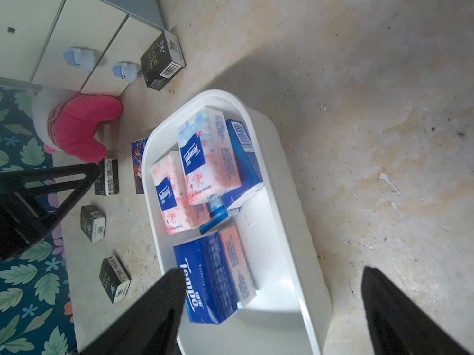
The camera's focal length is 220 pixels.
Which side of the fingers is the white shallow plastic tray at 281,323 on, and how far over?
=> 1.7 cm to the right
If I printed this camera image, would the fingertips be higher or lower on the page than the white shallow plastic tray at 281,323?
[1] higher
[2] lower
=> [1]
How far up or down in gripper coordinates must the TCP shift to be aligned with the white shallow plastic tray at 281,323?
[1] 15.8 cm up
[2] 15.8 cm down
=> [2]
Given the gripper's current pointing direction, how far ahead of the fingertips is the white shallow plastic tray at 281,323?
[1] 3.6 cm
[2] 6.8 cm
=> [2]
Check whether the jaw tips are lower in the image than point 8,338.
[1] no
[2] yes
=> [1]
